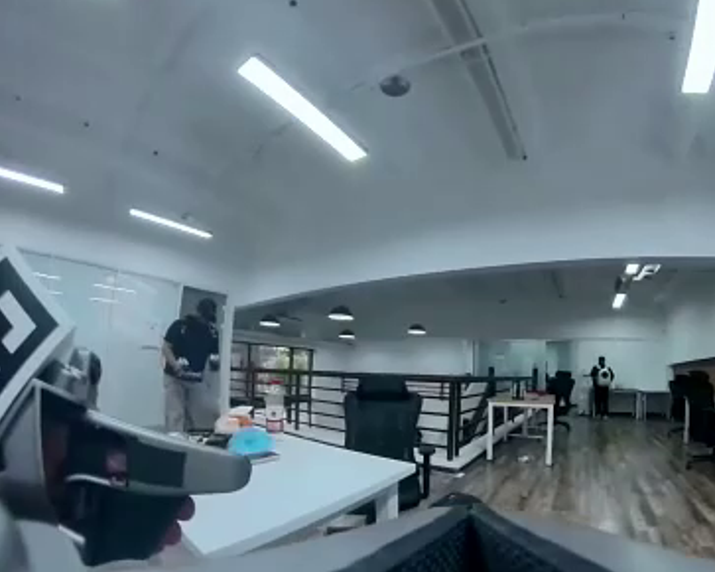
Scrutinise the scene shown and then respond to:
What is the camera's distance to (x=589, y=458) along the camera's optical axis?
94.04 inches

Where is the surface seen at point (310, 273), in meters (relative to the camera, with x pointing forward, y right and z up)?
(4.944, -0.733, 0.203)

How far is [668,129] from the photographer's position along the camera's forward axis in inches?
71.28

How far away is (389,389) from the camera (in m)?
1.938

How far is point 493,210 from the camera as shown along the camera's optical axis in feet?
10.251

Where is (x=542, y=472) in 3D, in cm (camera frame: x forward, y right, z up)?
(222.4, 179.9, -188.8)

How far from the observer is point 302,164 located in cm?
429.1

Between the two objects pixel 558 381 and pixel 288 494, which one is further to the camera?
pixel 558 381

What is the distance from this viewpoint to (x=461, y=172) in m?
3.508

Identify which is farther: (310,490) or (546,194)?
(546,194)

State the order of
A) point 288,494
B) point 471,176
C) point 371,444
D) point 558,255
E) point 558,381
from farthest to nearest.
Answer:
point 558,381 > point 471,176 > point 558,255 > point 371,444 > point 288,494

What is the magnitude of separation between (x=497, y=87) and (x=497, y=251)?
1577 mm

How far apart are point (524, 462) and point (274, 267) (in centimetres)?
507.2

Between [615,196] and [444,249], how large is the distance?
1.942 metres

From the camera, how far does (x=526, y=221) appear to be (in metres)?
2.822

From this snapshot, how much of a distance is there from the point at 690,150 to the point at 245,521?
13.564 feet

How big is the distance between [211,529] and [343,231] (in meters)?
4.339

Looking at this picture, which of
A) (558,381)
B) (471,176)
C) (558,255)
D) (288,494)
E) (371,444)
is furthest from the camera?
(558,381)

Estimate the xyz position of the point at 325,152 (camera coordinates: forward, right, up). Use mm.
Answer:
(3987, -455, 1686)

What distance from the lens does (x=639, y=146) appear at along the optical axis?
2.182 m

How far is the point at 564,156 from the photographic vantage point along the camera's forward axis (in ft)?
8.920

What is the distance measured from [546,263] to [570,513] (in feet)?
7.594

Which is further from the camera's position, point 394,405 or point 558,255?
point 558,255
